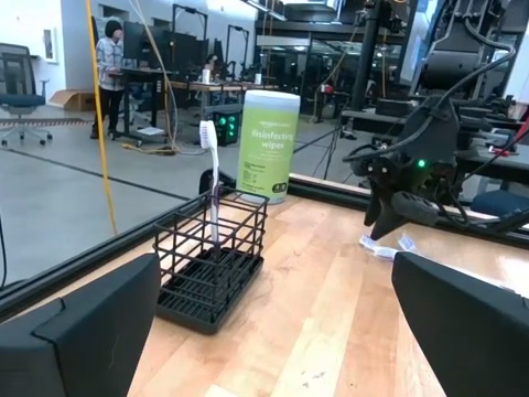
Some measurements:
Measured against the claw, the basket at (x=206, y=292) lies left.
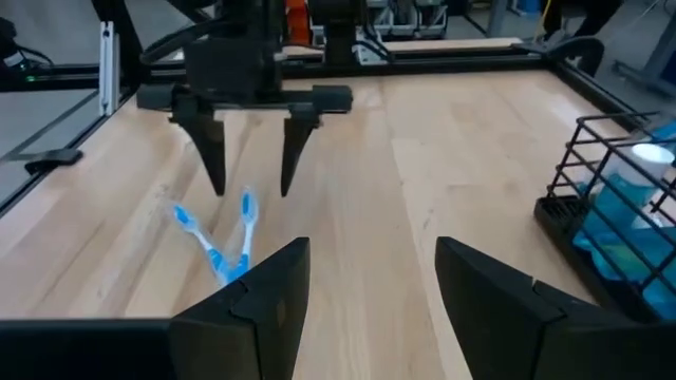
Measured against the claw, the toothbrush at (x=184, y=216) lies left.
